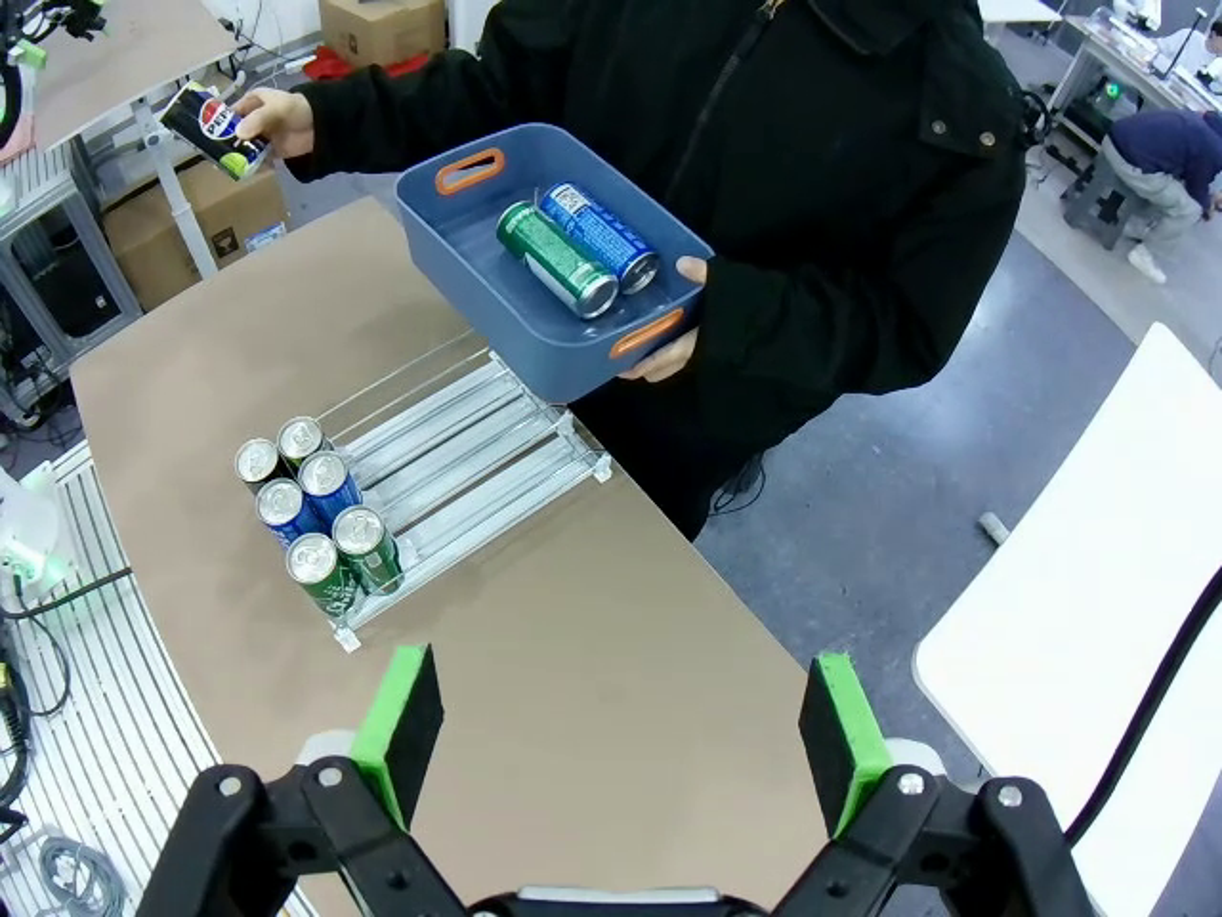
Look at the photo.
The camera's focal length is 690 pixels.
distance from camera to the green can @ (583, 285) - 23.7 in
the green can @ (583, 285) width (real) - 1.7 in
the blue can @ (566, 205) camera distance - 25.3 in
